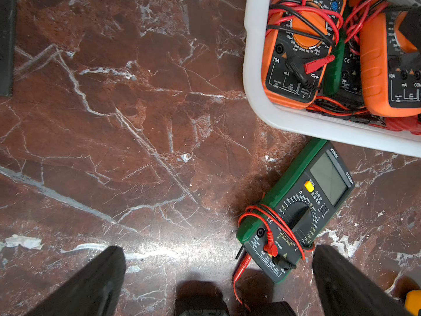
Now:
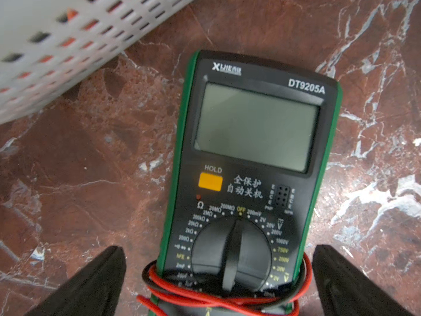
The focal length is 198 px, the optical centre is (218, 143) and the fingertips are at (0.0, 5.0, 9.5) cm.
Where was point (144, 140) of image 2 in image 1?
[275, 147]
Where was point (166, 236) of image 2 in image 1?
[281, 195]
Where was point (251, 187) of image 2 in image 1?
[318, 198]
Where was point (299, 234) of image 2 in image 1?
[321, 227]
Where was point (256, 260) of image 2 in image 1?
[304, 228]
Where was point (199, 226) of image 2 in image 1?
[295, 200]
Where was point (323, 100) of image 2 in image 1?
[350, 186]
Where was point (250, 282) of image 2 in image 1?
[298, 234]
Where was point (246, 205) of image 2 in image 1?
[313, 204]
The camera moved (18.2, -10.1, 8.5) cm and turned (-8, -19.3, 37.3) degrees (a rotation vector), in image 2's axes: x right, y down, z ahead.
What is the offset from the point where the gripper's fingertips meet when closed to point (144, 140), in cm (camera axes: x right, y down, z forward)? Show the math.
Same point in image 1: (275, 147)
Lens distortion: small
Without the rotation = (275, 147) rotated by (8, 19.3, -37.3) degrees = (334, 53)
Parallax in x = 334 - 144 = 190 px
Pixels from centre = 334 - 218 = 116 px
Depth = (focal length * move right - pixels from centre * move ahead) / parallax = (198 * 18.2 - 116 * 8.5) / 190 = (3603.6 - 986) / 190 = 2617.6 / 190 = 13.8 cm
Right of the camera = (x - centre x) * depth / focal length = (144 - 218) * 13.8 / 198 = -5.2 cm
Down from the camera = (y - centre y) * depth / focal length = (140 - 143) * 13.8 / 198 = -0.2 cm
From the fingertips = (right, down, depth) - fingertips = (-5.2, -0.2, 13.8) - (0.0, 5.0, 9.5) = (-5.2, -5.2, 4.3) cm
Would closing now pinch that exact spot? no
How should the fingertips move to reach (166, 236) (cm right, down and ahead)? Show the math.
Same point in image 1: (281, 195)
Lens distortion: small
Without the rotation = (281, 195) rotated by (8, 19.3, -37.3) degrees = (375, 94)
Parallax in x = 375 - 166 = 209 px
Pixels from centre = 375 - 218 = 157 px
Depth = (focal length * move right - pixels from centre * move ahead) / parallax = (198 * 18.2 - 157 * 8.5) / 209 = (3603.6 - 1334.5) / 209 = 2269.1 / 209 = 10.9 cm
Right of the camera ≈ -2.9 cm
Down from the camera ≈ 4.8 cm
From the fingertips = (right, down, depth) - fingertips = (-2.9, 4.8, 10.9) - (0.0, 5.0, 9.5) = (-2.9, -0.2, 1.4) cm
Would closing now pinch that exact spot? maybe
